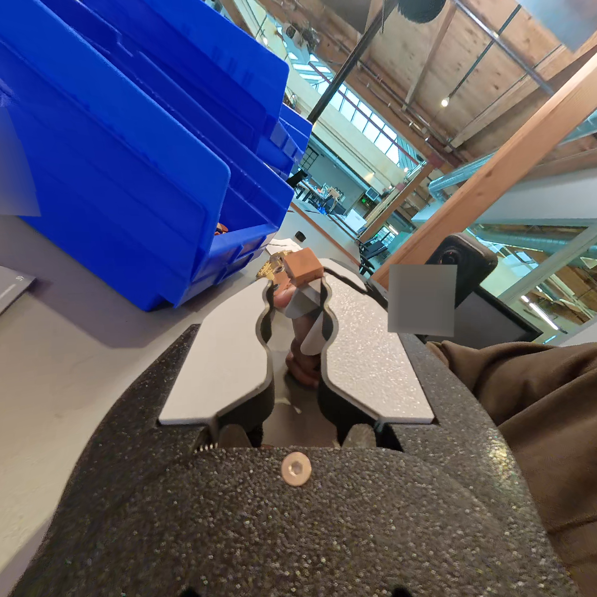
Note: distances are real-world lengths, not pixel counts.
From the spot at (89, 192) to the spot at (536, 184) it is 5.345 meters.
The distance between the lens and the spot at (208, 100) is 0.320 meters.
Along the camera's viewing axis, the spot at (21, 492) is 0.096 meters out.
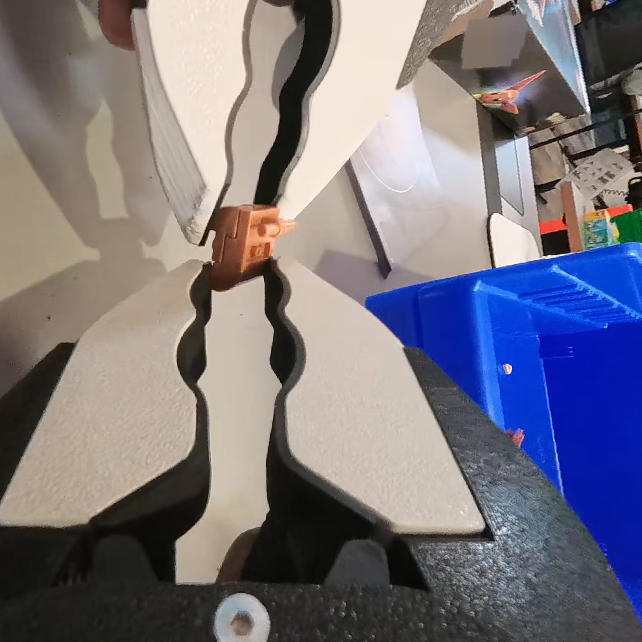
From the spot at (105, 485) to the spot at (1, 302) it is 0.092 meters.
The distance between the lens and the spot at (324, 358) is 0.094 meters.
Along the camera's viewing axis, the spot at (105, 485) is 0.064 meters out.
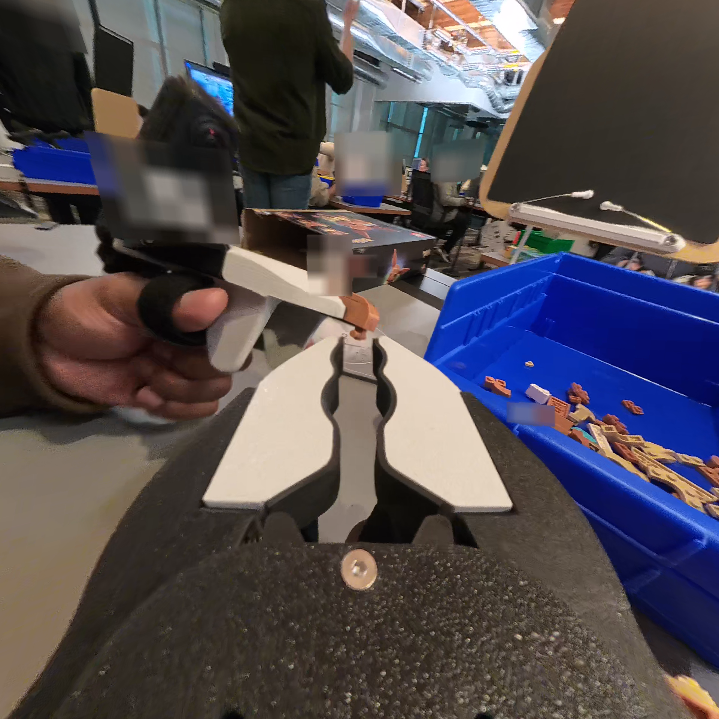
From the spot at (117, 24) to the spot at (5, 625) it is 7.239 meters.
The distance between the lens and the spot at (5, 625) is 0.124 meters.
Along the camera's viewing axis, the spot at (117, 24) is 4.304 meters out.
